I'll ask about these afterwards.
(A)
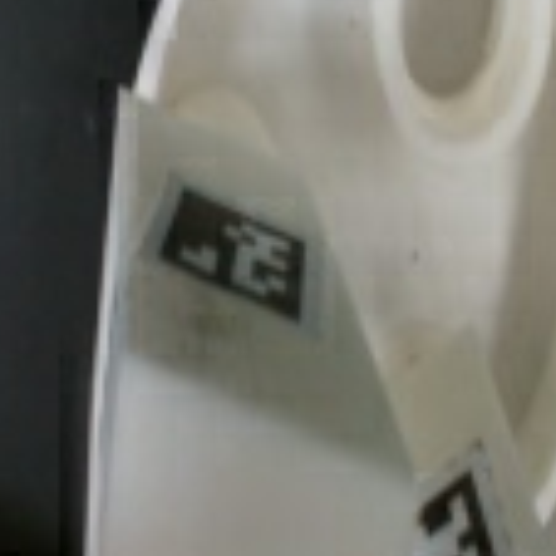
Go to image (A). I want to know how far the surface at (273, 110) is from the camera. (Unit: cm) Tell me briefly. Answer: About 17.6 cm.
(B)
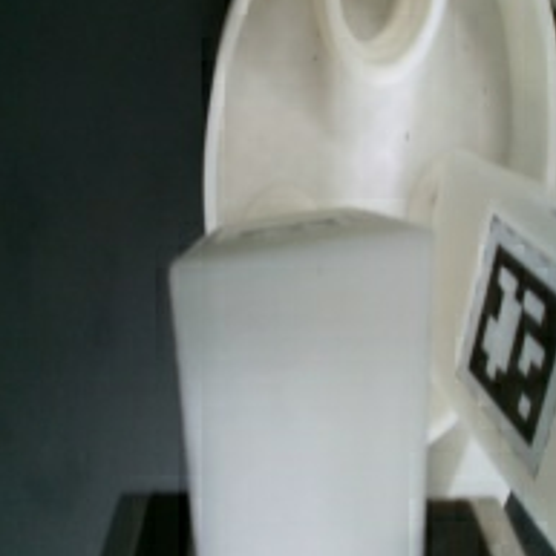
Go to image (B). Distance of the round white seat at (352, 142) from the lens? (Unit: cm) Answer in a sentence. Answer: Its depth is about 14.4 cm.
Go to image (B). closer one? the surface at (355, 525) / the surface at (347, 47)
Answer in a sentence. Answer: That's the surface at (355, 525).
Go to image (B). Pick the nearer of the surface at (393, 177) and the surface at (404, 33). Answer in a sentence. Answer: The surface at (404, 33) is closest.
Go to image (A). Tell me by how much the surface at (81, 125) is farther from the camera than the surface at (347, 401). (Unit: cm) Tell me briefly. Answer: 9.3 cm more distance.
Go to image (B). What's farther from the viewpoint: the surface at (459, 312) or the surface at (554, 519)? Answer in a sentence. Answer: The surface at (459, 312) is further away.
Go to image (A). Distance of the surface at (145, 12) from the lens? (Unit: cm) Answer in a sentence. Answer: It's about 18.3 cm away.
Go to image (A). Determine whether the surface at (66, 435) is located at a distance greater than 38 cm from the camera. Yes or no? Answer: No.
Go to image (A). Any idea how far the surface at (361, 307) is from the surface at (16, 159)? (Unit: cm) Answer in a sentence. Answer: It comes to 8.5 cm.
